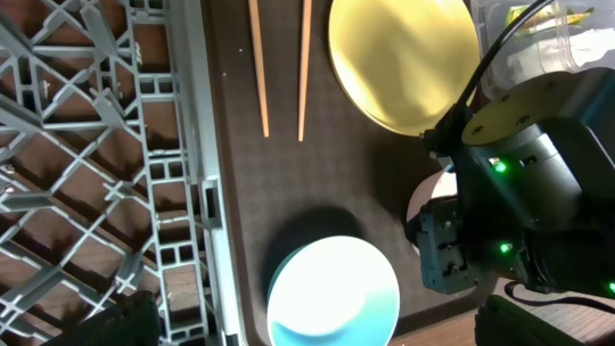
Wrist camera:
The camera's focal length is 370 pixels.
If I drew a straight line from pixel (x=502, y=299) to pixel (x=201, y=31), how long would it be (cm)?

21 cm

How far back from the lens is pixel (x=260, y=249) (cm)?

33 cm

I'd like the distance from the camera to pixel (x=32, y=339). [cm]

26 cm

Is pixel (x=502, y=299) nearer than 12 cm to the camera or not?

Yep

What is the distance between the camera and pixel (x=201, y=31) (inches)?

9 in

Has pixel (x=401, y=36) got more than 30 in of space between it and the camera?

Nope

